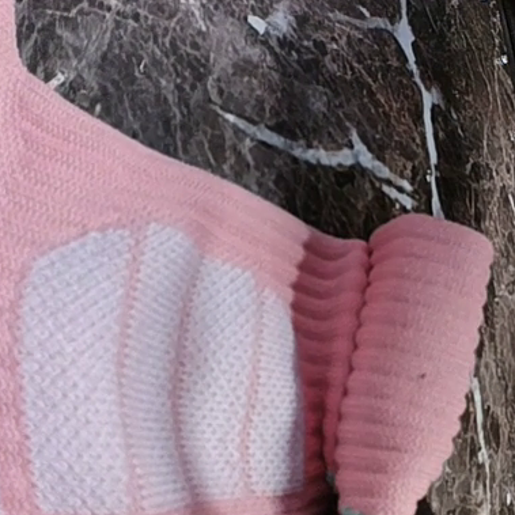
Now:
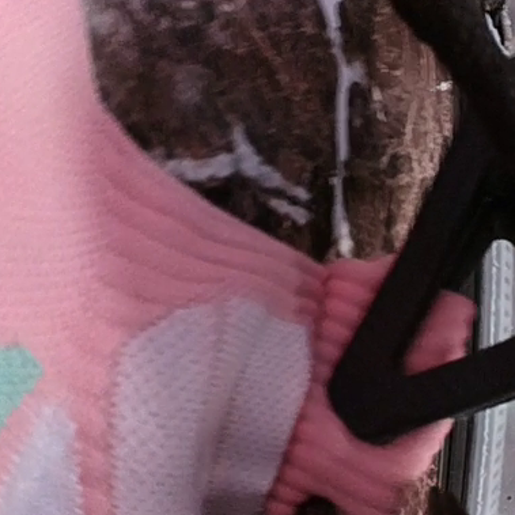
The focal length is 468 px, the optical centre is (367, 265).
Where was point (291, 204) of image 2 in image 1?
[399, 192]
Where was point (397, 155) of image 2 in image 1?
[478, 164]
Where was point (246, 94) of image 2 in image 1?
[357, 108]
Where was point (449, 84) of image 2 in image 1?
[514, 110]
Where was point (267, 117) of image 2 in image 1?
[373, 126]
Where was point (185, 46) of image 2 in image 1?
[310, 72]
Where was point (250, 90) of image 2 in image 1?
[359, 105]
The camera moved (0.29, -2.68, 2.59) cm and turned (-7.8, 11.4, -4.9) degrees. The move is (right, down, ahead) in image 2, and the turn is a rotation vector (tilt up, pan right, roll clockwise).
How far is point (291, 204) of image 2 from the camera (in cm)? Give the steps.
In image 1: (399, 192)
Lens distortion: small
Without the rotation = (399, 192) rotated by (7.8, -11.4, 4.9) degrees = (314, 123)
Shift in y = 123 − 204 = -81 px
Pixels from centre = 123 − 265 = -142 px
Depth = (focal length × move down − pixels from centre × move ahead) ÷ shift = (468 × (-2.68) − (-142) × 2.59) ÷ (-81) = (-1254.24 − (-367.78)) ÷ (-81) = -886.46 ÷ (-81) = 10.9 cm
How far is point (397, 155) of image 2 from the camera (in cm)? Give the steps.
In image 1: (478, 164)
Lens distortion: small
Without the rotation = (478, 164) rotated by (7.8, -11.4, 4.9) degrees = (396, 105)
Shift in y = 105 − 155 = -50 px
Pixels from centre = 105 − 265 = -160 px
Depth = (focal length × move down − pixels from centre × move ahead) ÷ shift = (468 × (-2.68) − (-160) × 2.59) ÷ (-50) = (-1254.24 − (-414.4)) ÷ (-50) = -839.84 ÷ (-50) = 16.8 cm
